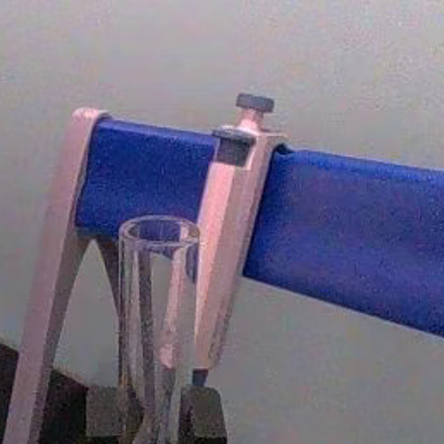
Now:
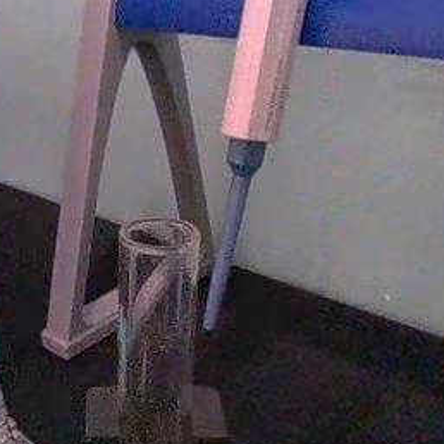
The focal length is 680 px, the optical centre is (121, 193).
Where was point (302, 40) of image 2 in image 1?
[245, 272]
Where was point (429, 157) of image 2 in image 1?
[365, 356]
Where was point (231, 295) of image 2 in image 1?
out of view
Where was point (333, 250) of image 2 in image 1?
[275, 431]
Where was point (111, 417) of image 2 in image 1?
on the gripper
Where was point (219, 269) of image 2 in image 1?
out of view
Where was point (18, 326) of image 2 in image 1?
out of view
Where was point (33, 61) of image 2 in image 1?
out of view
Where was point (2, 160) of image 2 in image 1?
out of view
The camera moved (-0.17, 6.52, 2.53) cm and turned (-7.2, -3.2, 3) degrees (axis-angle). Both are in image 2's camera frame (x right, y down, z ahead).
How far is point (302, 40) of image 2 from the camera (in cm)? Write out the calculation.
Match in image 1: (245, 272)
Lens distortion: small
Without the rotation = (245, 272) rotated by (7.2, 3.2, -3) degrees = (286, 179)
Disparity in y = 179 - 40 = 139 px
Pixels from centre = 179 - 193 = -14 px
Depth = (focal length * move down - pixels from centre * move ahead) / disparity = (680 * 6.52 - (-14) * 2.53) / 139 = (4433.6 - (-35.42)) / 139 = 4469.02 / 139 = 32.2 cm
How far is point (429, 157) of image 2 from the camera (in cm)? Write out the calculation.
Match in image 1: (365, 356)
Lens distortion: small
Without the rotation = (365, 356) rotated by (7.2, 3.2, -3) degrees = (409, 257)
Disparity in y = 257 - 157 = 100 px
Pixels from centre = 257 - 193 = 64 px
Depth = (focal length * move down - pixels from centre * move ahead) / disparity = (680 * 6.52 - 64 * 2.53) / 100 = (4433.6 - 161.92) / 100 = 4271.68 / 100 = 42.7 cm
